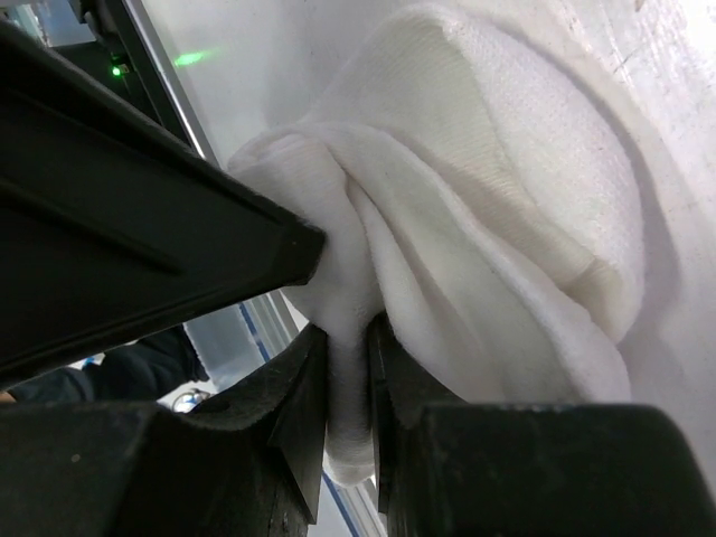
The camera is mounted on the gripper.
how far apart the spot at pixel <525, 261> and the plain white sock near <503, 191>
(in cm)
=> 1.6
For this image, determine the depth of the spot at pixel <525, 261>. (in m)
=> 0.097
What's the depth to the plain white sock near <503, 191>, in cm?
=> 9.7
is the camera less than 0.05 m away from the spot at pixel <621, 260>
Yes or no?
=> no
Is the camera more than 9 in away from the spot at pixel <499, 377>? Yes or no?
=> no
